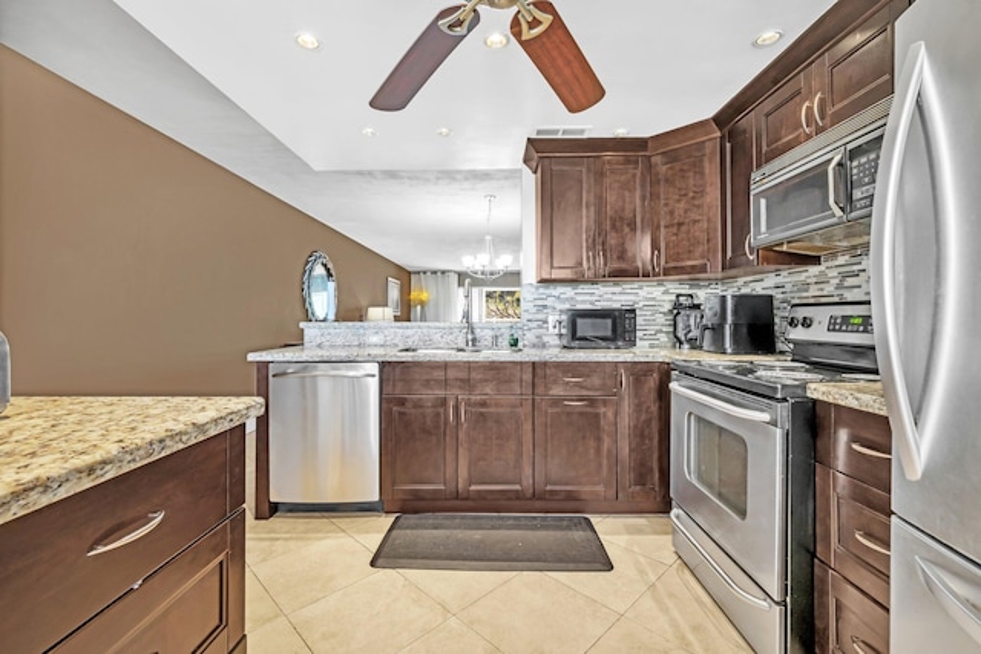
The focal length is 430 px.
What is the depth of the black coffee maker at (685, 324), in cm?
278.1
